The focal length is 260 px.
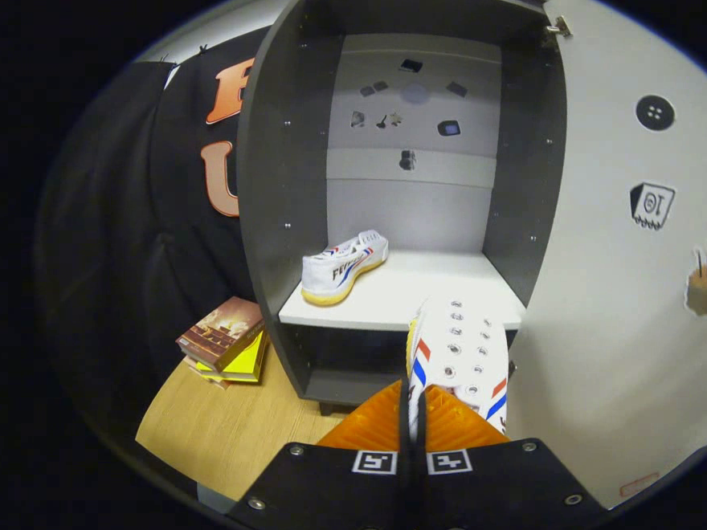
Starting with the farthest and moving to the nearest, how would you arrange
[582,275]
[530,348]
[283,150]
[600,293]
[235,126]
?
[235,126] → [283,150] → [530,348] → [582,275] → [600,293]

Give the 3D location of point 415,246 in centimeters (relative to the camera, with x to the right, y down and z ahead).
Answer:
(13.2, -4.5, 55.3)

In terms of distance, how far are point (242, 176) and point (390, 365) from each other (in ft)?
1.33

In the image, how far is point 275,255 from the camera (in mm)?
316

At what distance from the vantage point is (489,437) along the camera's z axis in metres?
0.07

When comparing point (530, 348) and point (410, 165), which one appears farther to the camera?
point (410, 165)

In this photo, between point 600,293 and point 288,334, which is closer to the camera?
point 600,293

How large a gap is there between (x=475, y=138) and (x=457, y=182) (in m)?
0.12

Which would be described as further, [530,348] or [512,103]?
[512,103]

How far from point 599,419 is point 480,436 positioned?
0.543ft

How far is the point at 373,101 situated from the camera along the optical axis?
0.43 metres

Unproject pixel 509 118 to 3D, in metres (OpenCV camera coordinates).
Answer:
(0.261, -0.315, 0.345)

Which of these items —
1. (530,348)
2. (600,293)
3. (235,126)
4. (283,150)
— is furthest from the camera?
(235,126)

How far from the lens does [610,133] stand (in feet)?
0.35

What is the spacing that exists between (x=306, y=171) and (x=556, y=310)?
1.344 ft

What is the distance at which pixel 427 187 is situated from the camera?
49.0 centimetres

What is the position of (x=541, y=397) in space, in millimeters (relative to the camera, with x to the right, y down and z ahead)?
(201, 174, 204)

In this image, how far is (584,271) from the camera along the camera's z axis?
0.545 ft

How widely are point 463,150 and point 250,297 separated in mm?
816

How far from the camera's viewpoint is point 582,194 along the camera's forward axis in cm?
16.4

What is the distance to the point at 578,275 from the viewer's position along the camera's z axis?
6.85 inches

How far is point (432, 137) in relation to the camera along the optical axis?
44.6 centimetres

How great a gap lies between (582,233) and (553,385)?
184 millimetres
